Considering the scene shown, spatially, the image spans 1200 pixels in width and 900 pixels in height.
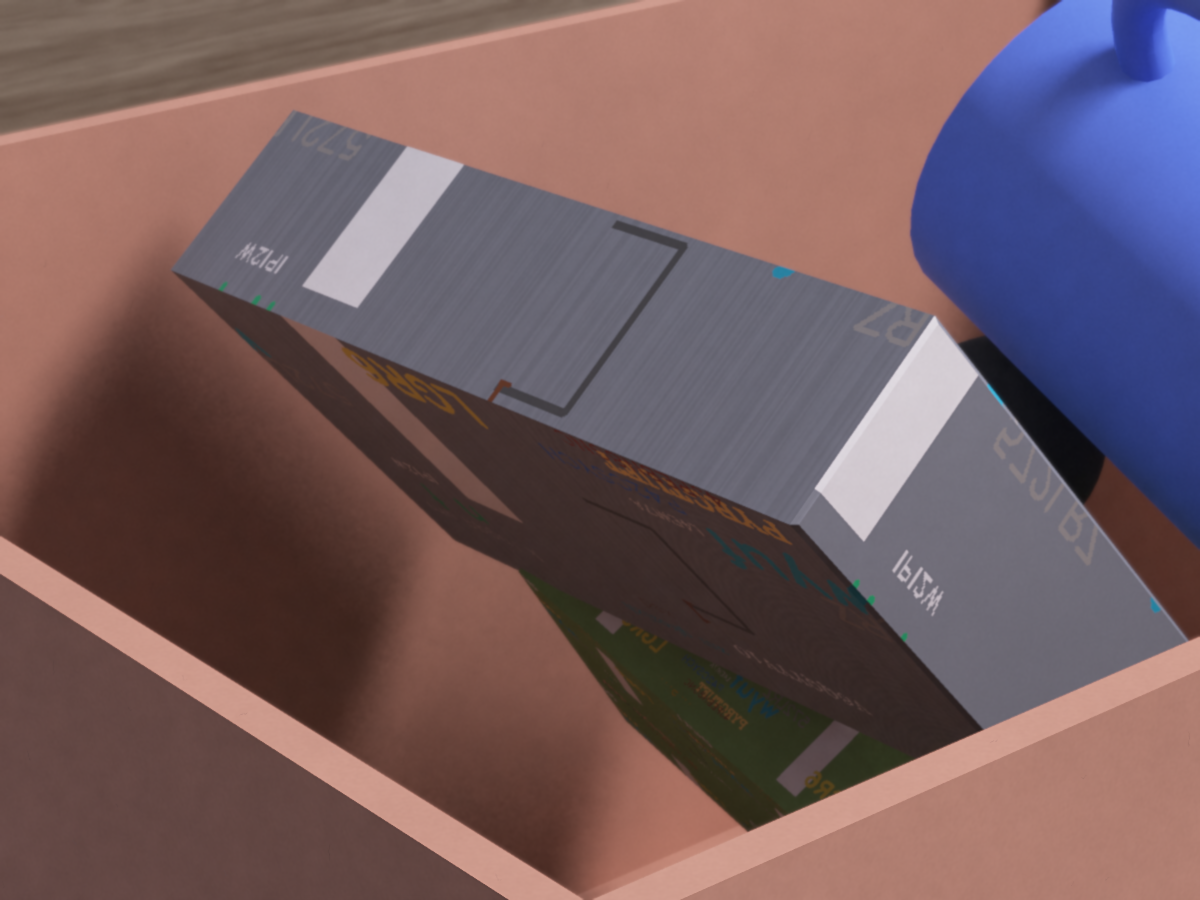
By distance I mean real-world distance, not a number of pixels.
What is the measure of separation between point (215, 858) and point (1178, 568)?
453 millimetres

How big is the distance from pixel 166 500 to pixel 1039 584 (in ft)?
0.687

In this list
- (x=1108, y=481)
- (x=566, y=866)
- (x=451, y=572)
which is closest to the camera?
(x=451, y=572)

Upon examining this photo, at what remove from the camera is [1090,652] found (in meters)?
0.503

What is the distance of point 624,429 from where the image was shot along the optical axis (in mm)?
481

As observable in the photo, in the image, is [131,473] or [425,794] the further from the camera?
[425,794]

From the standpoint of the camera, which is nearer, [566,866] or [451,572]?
[451,572]

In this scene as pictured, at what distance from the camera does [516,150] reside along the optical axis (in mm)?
656

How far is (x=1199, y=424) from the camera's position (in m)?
0.528

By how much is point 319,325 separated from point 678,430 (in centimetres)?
9.3

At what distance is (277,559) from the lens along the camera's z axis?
64.7cm

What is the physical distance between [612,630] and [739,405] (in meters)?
0.143

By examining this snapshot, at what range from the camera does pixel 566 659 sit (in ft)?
2.333

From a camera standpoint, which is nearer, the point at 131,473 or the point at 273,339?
the point at 273,339

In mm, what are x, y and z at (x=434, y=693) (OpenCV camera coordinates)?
(-38, 55, 687)

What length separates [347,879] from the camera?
34.1 cm

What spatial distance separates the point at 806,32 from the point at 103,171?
0.617 feet

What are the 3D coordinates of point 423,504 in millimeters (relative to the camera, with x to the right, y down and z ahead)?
(-37, 11, 625)

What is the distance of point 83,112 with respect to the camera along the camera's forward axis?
4.601 m

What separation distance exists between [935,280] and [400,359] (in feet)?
0.401

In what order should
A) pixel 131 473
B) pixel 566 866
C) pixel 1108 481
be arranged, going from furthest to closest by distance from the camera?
pixel 1108 481 > pixel 566 866 > pixel 131 473

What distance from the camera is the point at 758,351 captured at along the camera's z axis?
474 mm

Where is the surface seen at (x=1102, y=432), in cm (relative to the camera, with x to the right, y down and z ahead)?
(9.2, -0.3, 55.5)
